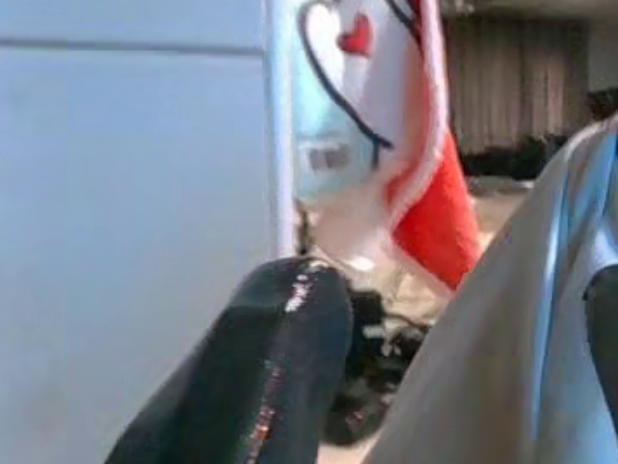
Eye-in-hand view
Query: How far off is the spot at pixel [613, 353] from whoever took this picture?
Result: The distance from the camera to the spot at pixel [613, 353] is 8.8 cm.
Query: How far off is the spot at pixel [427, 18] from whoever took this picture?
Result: The distance from the camera to the spot at pixel [427, 18] is 44.8 cm.
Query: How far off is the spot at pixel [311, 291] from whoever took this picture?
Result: The distance from the camera to the spot at pixel [311, 291] is 9.0 cm.
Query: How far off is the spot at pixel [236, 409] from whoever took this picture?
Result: The distance from the camera to the spot at pixel [236, 409] is 6.7 cm.
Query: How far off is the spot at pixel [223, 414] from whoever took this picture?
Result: The distance from the camera to the spot at pixel [223, 414] is 6.7 cm.
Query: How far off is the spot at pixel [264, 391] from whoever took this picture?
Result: The distance from the camera to the spot at pixel [264, 391] is 6.9 cm.
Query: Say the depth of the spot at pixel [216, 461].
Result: The estimated depth of the spot at pixel [216, 461] from the camera is 6.3 cm.
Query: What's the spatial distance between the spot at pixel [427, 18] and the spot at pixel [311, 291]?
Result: The spot at pixel [427, 18] and the spot at pixel [311, 291] are 39.5 cm apart.
